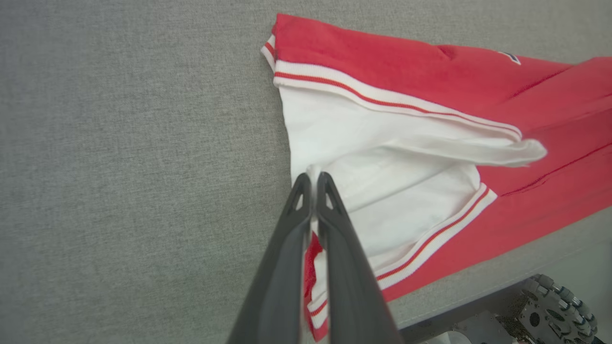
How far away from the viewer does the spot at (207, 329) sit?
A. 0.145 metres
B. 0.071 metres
A. 0.145 metres

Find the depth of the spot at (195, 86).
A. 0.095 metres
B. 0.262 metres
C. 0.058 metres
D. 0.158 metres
D. 0.158 metres

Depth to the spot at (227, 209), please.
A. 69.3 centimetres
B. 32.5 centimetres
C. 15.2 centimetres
C. 15.2 centimetres

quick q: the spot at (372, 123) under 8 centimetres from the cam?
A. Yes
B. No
B. No

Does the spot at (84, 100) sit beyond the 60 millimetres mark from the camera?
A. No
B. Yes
B. Yes

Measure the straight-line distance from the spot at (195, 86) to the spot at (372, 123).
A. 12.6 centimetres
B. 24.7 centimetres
A. 12.6 centimetres

